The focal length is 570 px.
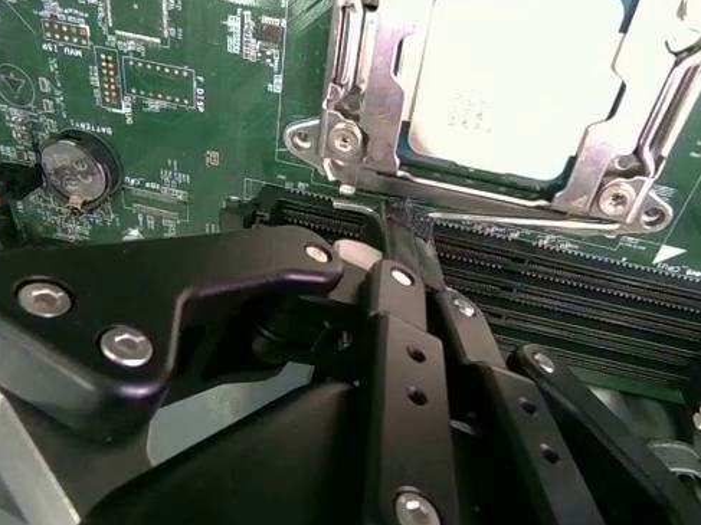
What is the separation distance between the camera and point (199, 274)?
94 millimetres

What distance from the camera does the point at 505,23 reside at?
12.2 cm

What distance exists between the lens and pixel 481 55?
126mm

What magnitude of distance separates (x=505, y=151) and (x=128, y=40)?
3.95 inches

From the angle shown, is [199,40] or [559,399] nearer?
[559,399]

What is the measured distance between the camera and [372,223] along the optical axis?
0.151 metres

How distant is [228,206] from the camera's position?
0.158 meters

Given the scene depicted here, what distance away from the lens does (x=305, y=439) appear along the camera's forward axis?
0.078 meters

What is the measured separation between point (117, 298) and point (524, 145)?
9.8 centimetres

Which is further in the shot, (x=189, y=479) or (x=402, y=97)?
(x=402, y=97)

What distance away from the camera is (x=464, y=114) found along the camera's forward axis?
0.134 metres

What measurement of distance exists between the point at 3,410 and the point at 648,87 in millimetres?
135

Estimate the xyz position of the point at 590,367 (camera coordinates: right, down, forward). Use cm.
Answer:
(7.5, 3.3, 17.7)

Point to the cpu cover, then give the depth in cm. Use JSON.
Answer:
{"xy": [372, 87], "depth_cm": 13.6}

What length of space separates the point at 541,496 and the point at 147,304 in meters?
0.061

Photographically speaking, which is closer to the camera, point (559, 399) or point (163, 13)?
point (559, 399)

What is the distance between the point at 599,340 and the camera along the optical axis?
17.0 centimetres

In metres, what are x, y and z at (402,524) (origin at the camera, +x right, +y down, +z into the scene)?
(0.006, 0.029, 0.063)
